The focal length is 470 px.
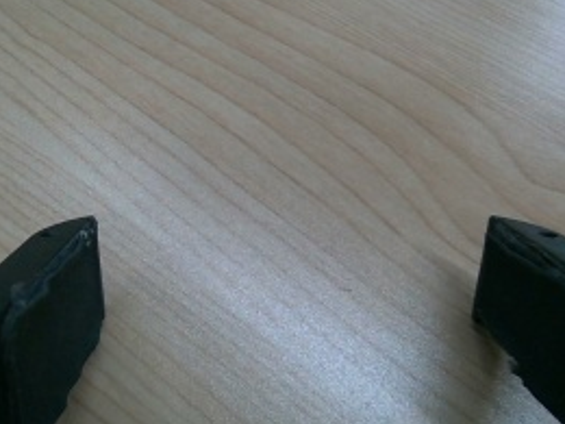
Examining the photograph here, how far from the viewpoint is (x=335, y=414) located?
0.094m

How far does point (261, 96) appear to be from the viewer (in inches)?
5.22

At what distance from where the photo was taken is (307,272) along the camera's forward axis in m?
0.108

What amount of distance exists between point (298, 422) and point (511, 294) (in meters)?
0.046

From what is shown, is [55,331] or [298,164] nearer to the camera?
[55,331]

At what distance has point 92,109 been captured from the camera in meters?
0.127

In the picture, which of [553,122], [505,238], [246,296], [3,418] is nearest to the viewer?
[3,418]

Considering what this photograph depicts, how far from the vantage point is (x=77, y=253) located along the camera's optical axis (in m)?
0.076

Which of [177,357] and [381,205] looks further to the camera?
[381,205]

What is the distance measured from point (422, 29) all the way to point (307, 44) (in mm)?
36

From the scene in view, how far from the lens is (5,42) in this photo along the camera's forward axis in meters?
0.138

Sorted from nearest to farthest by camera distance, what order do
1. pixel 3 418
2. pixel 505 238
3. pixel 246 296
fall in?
pixel 3 418 → pixel 505 238 → pixel 246 296

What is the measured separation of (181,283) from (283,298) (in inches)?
0.91

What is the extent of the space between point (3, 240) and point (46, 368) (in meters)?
0.054

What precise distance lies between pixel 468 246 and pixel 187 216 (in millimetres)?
66

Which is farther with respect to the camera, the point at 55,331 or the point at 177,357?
the point at 177,357

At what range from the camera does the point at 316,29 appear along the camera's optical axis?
14.7cm

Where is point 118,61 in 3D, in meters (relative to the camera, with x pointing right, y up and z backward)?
(-0.048, 0.044, -0.136)

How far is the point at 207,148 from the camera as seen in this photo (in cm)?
12.3

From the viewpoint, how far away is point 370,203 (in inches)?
4.63

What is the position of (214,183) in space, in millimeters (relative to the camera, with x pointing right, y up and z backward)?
(-17, 7, -118)

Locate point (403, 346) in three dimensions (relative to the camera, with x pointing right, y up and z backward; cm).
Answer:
(2.5, -2.8, -10.1)
